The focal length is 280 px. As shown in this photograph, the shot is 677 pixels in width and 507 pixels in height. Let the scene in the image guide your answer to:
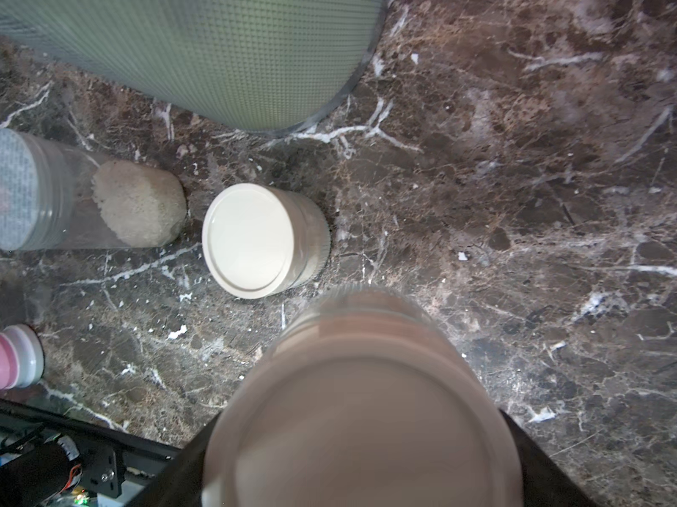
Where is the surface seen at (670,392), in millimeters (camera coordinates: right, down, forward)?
(239, 93, 185)

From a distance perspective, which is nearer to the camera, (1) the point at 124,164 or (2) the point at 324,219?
(2) the point at 324,219

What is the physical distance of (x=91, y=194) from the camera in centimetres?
24.6

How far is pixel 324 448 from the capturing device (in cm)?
6.5

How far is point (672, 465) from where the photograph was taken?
0.613ft

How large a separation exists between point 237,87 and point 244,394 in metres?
0.183

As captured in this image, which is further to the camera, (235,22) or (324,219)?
(324,219)

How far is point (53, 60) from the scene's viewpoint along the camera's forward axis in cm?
38.6

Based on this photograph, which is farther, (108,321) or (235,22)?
(108,321)

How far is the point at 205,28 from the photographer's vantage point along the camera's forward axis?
5.58 inches

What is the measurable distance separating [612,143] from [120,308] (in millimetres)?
523

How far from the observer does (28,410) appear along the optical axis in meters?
0.457

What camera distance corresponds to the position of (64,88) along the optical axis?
1.254ft

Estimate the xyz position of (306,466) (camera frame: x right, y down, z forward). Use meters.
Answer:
(-0.007, 0.047, 0.066)

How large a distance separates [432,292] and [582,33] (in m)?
0.205

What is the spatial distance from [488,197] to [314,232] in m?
0.142

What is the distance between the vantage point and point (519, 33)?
0.679 ft
